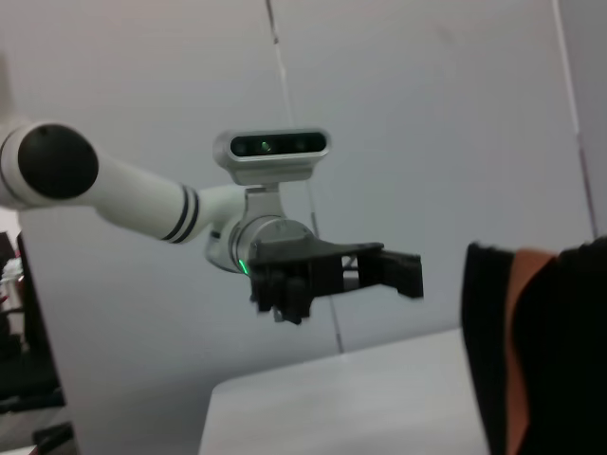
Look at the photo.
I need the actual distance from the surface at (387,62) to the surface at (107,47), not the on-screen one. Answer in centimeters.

~38.4 cm.

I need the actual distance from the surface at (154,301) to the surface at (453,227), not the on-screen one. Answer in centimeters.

~44.8 cm.

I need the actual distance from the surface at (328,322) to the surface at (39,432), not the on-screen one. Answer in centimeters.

~205.2 cm.

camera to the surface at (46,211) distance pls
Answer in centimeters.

~80.3 cm.

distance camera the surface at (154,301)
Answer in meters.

~0.822 m.

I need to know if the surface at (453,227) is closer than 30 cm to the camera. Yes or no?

No.

